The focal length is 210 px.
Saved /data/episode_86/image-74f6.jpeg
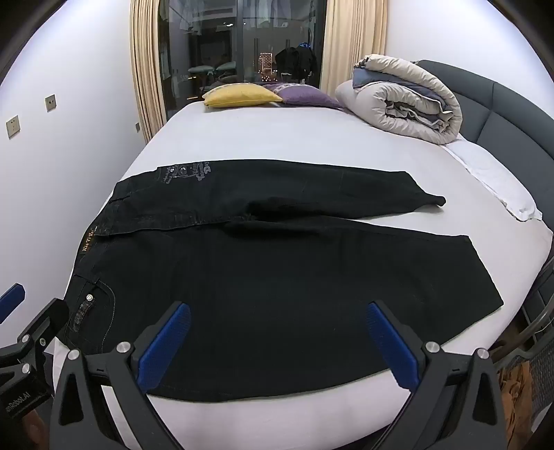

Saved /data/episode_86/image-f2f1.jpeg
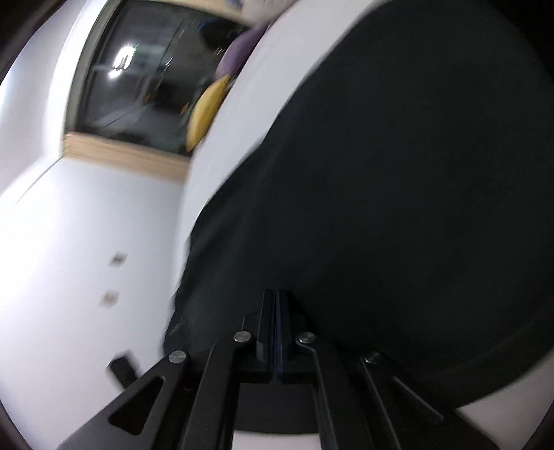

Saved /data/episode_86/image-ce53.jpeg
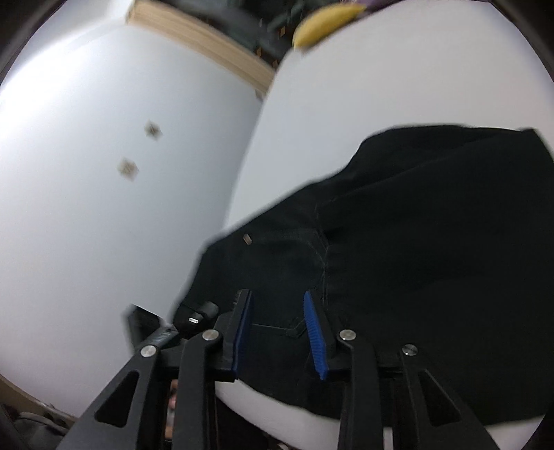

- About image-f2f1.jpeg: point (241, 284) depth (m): 0.18
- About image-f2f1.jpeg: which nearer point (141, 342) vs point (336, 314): point (336, 314)
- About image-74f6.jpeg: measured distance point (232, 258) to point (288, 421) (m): 0.21
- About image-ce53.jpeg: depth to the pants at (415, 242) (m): 0.17
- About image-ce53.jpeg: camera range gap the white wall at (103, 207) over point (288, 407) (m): 0.64
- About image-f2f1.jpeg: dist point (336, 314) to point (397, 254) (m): 0.05
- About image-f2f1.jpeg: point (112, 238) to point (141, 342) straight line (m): 0.83
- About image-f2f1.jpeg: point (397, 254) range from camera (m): 0.09
